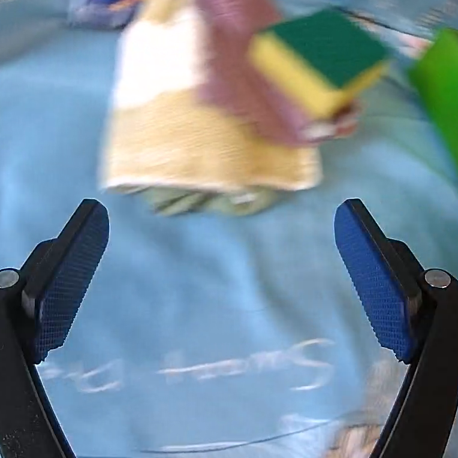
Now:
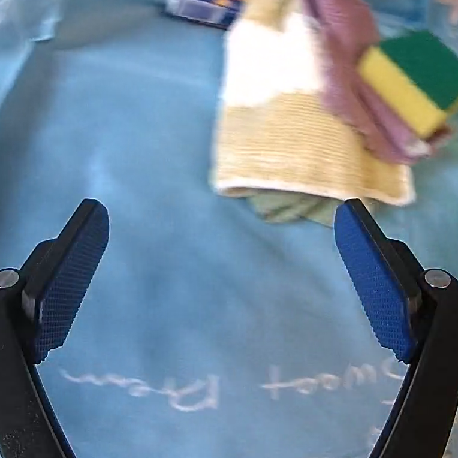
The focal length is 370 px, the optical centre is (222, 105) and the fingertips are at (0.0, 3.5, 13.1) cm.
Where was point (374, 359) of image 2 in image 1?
[279, 345]
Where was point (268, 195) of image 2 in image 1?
[154, 189]
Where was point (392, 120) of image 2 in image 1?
[285, 105]
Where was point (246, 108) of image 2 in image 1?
[132, 108]
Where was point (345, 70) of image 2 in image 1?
[233, 60]
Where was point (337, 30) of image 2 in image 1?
[230, 19]
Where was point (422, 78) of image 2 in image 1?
[320, 59]
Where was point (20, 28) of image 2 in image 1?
out of view
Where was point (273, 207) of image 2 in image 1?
[161, 201]
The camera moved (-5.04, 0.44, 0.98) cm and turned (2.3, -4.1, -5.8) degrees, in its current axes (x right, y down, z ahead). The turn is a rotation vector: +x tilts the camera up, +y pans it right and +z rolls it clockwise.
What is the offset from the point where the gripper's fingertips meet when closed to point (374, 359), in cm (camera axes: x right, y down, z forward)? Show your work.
Match in image 1: (279, 345)
Lens distortion: too large to triangulate
Estimated depth ≈ 15.0 cm
Right of the camera ≈ 8.0 cm
Down from the camera ≈ 13.5 cm
From the fingertips = (right, down, depth) - fingertips = (8.0, 13.5, 15.0) - (0.0, 3.5, 13.1) = (8.0, 10.0, 1.9) cm
If I closed now, would that point be between the fingertips? no
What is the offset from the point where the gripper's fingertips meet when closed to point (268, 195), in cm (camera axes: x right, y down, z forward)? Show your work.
Match in image 1: (154, 189)
Lens distortion: small
With the camera's turn undone = (154, 189) rotated by (-2.3, 4.1, 5.8) degrees = (172, 198)
Parallax in x = 172 - 268 = -96 px
Pixels from centre = 172 - 222 = -50 px
Depth = (focal length · move right - pixels from centre · move ahead) / parallax = (370 · (-5.04) - (-50) · 0.98) / (-96) = (-1864.8 - (-49)) / (-96) = -1815.8 / (-96) = 18.9 cm
Right of the camera = (x - centre x) · depth / focal length = (268 - 222) · 18.9 / 370 = 2.3 cm
Down from the camera = (y - centre y) · depth / focal length = (195 - 105) · 18.9 / 370 = 4.6 cm
From the fingertips = (right, down, depth) - fingertips = (2.3, 4.6, 18.9) - (0.0, 3.5, 13.1) = (2.3, 1.1, 5.8) cm
If I closed now, would that point be between the fingertips? no
